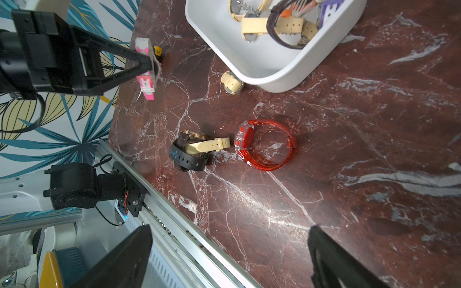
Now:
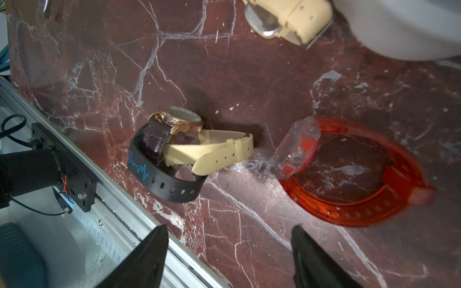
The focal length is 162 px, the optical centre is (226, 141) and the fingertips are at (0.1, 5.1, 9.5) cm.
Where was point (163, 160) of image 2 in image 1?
[185, 151]
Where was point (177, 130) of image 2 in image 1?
[192, 136]
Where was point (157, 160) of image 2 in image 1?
[182, 150]
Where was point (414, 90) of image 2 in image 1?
[290, 103]
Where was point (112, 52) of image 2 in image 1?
[166, 113]
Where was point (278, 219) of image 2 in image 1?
[247, 186]
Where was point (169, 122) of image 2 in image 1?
[189, 133]
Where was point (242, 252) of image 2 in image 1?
[230, 217]
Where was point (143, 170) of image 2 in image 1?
[175, 153]
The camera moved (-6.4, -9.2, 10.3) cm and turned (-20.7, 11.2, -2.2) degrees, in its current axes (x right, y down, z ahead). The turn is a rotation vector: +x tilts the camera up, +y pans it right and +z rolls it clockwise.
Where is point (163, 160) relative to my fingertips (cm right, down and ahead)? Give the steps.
Match in image 1: (185, 151)
Lens distortion: small
Corrected for the turn = (185, 151) rotated by (20.7, -11.2, 2.2) degrees = (147, 87)
Shift in y = 87 - 160 = -73 px
Pixels from centre = 87 - 141 = -54 px
Depth = (focal length * move down - pixels from centre * move ahead) / shift = (162 * (-9.2) - (-54) * 10.3) / (-73) = (-1490.4 - (-556.2)) / (-73) = -934.2 / (-73) = 12.8 cm
Right of the camera = (x - centre x) * depth / focal length = (163 - 226) * 12.8 / 162 = -5.0 cm
Down from the camera = (y - centre y) * depth / focal length = (160 - 141) * 12.8 / 162 = 1.5 cm
Offset = (right, down, depth) - fingertips = (-5.0, 1.5, 12.8) - (0.1, 5.1, 9.5) = (-5.1, -3.6, 3.3) cm
Would closing now pinch that exact spot? no
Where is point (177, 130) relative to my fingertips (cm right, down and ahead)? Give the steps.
Match in image 1: (192, 136)
Lens distortion: small
Corrected for the turn = (192, 136) rotated by (20.7, -11.2, 2.2) degrees = (154, 69)
Shift in y = 69 - 130 = -61 px
Pixels from centre = 69 - 141 = -72 px
Depth = (focal length * move down - pixels from centre * move ahead) / shift = (162 * (-9.2) - (-72) * 10.3) / (-61) = (-1490.4 - (-741.6)) / (-61) = -748.8 / (-61) = 12.3 cm
Right of the camera = (x - centre x) * depth / focal length = (177 - 226) * 12.3 / 162 = -3.7 cm
Down from the camera = (y - centre y) * depth / focal length = (130 - 141) * 12.3 / 162 = -0.8 cm
Offset = (right, down, depth) - fingertips = (-3.7, -0.8, 12.3) - (0.1, 5.1, 9.5) = (-3.8, -5.9, 2.8) cm
Would closing now pinch that exact spot? no
